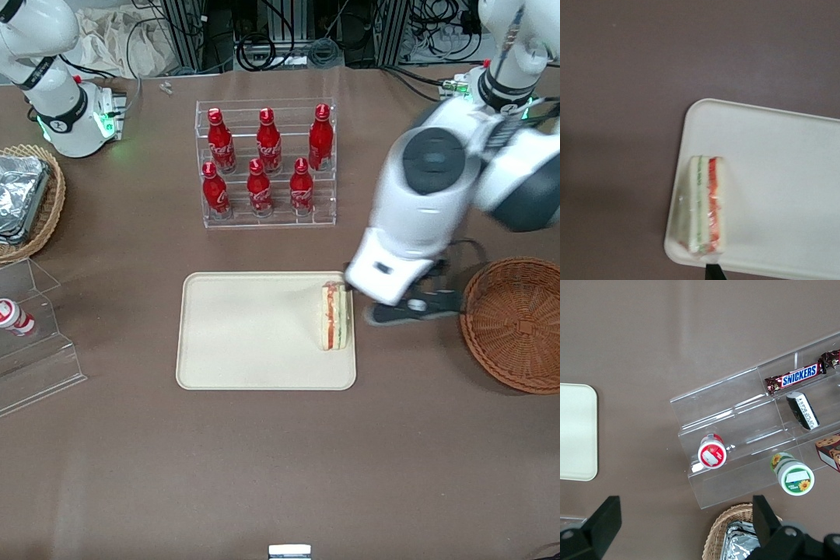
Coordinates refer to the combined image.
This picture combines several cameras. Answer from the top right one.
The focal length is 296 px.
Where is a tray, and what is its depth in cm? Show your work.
Location: (813, 186)
Edge pixels: (778, 277), (804, 114)
Size in the image = √((804 − 778)² + (277 − 114)²) = 165 px
True size ≈ 26.9 cm
Distance = focal length × true size / size in the image = 296 × 26.9 / 165 = 48.3 cm
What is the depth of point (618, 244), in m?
0.484
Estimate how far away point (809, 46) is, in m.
0.432
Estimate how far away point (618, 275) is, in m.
0.493
